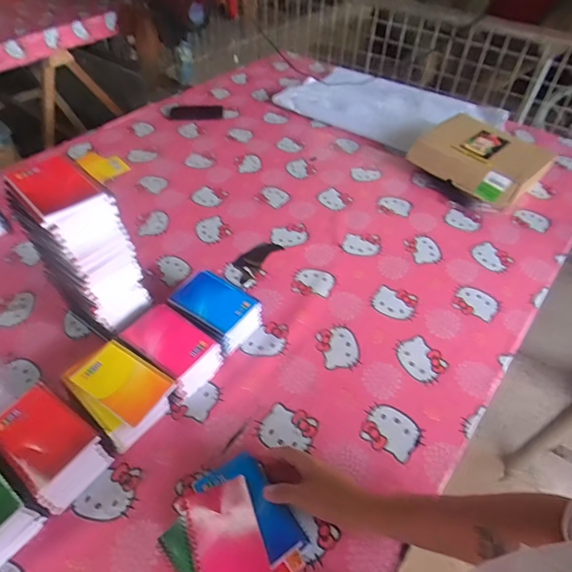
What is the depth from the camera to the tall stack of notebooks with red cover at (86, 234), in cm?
64.2
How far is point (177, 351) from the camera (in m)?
0.62
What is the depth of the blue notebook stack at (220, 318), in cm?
70.6
